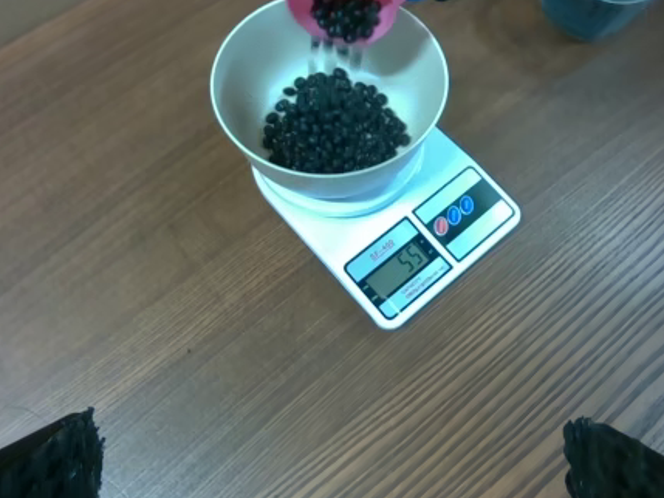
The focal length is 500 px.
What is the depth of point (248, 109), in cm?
39.6
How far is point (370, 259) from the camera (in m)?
0.390
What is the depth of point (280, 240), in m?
0.421
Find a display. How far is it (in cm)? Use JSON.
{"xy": [410, 259], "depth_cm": 39.2}
